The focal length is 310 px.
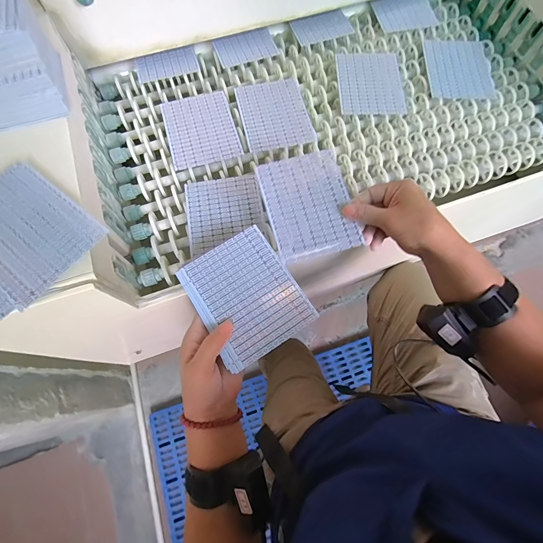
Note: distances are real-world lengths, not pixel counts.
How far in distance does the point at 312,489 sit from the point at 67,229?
363 mm

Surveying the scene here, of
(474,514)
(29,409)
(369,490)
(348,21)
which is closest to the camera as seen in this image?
(474,514)

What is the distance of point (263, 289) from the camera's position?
347 millimetres

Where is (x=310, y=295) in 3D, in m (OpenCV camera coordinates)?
(0.170, 0.105, 1.353)

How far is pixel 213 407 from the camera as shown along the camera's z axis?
0.329 metres

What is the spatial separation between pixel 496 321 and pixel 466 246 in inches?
3.35

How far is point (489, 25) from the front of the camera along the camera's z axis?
1.847 ft

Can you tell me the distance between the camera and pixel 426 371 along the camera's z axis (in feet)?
1.680

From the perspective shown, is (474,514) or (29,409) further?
(29,409)

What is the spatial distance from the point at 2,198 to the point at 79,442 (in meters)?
1.191

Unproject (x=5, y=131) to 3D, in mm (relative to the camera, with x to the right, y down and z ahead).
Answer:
(-292, -154, 337)

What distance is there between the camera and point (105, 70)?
526mm

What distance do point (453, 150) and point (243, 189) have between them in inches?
12.89

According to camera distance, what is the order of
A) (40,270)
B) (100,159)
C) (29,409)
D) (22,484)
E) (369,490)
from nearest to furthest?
(369,490) → (40,270) → (100,159) → (29,409) → (22,484)

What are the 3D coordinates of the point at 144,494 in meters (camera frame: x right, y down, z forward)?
(-0.462, 0.813, 1.120)

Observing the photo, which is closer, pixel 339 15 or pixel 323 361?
pixel 339 15

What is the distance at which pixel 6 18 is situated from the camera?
0.281m

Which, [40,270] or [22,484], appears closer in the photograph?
[40,270]

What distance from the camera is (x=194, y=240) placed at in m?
0.400

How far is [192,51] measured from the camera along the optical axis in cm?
52.2

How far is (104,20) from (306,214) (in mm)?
425

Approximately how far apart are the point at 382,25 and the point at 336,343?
1.042 metres

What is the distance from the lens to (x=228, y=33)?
521 millimetres
